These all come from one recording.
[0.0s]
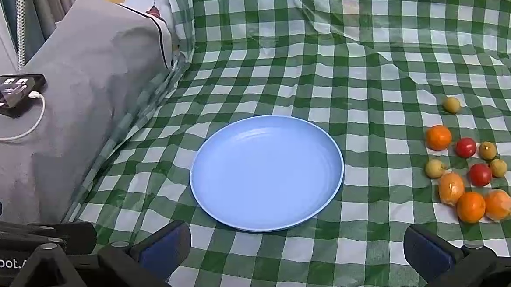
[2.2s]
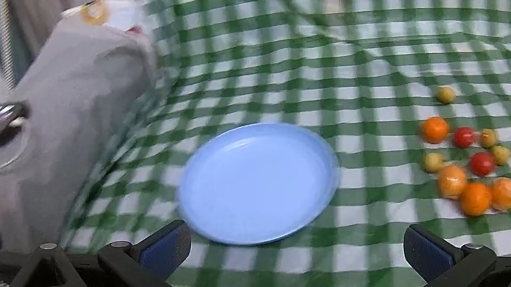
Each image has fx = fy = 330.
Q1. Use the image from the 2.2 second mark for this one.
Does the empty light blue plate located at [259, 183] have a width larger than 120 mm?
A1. yes

